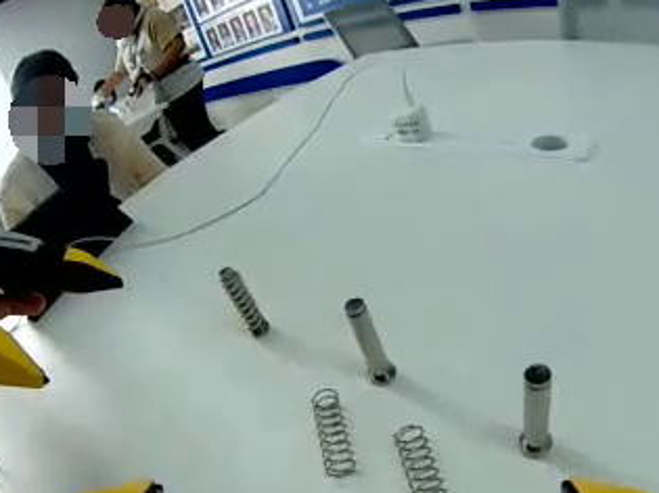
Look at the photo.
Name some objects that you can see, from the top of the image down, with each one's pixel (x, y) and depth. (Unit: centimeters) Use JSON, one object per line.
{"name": "white plug", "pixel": [411, 124], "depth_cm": 49.6}
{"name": "metal spring", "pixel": [233, 283], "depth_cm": 29.2}
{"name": "metal cylindrical pin", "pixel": [379, 368], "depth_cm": 24.9}
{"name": "metal spring", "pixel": [327, 408], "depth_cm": 24.9}
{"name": "metal cylindrical pin", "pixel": [536, 437], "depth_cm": 18.3}

